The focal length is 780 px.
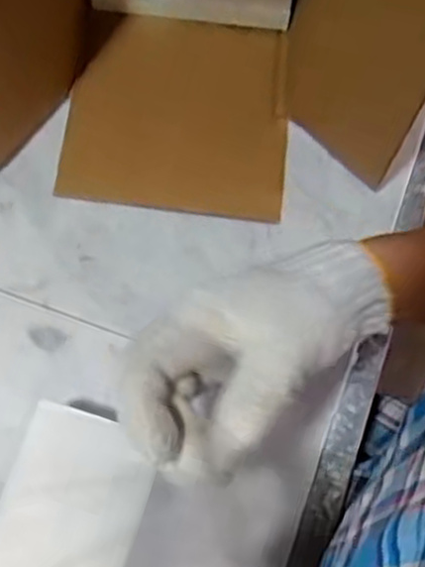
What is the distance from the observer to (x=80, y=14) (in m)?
0.593

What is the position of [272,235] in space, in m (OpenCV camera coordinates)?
(0.042, -0.033, 0.552)

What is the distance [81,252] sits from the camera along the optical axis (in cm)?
53.5

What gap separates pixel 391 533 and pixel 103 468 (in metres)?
0.202

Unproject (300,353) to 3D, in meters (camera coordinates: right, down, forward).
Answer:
(0.038, 0.030, 0.338)

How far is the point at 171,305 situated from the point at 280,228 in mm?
96

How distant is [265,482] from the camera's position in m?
0.466

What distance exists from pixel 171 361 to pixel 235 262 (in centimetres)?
21.8

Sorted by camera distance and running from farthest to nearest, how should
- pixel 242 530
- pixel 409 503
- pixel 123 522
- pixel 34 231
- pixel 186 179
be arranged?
pixel 186 179 > pixel 34 231 > pixel 242 530 > pixel 123 522 > pixel 409 503

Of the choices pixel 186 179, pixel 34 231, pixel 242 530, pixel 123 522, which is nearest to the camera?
pixel 123 522

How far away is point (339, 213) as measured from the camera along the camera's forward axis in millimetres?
558

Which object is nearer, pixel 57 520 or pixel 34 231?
pixel 57 520

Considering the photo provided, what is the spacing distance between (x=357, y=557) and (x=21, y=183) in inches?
14.92

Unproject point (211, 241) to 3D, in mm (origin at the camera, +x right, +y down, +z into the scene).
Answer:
(-1, -29, 545)

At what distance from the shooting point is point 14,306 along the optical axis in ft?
1.695

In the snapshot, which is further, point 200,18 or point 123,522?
point 200,18

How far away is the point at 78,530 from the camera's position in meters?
0.401

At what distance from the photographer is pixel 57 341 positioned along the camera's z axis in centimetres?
51.0

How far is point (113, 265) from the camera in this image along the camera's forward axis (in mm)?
532

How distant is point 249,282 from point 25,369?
206mm

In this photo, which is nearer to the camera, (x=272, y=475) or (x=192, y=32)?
(x=272, y=475)

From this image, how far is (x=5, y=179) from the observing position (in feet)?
1.823

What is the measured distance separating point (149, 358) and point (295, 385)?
0.208 feet
